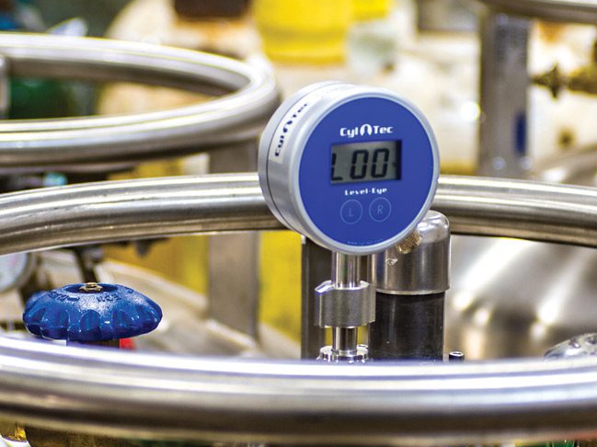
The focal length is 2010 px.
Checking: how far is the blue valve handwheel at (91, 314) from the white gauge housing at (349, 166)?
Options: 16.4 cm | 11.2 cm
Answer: 16.4 cm
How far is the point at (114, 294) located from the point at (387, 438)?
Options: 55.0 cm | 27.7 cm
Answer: 27.7 cm
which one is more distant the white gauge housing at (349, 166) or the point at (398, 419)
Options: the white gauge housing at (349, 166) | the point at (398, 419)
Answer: the white gauge housing at (349, 166)
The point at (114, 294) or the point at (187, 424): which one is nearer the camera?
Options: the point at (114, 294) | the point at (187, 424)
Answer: the point at (187, 424)
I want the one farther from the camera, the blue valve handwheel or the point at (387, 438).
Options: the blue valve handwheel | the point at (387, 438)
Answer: the blue valve handwheel
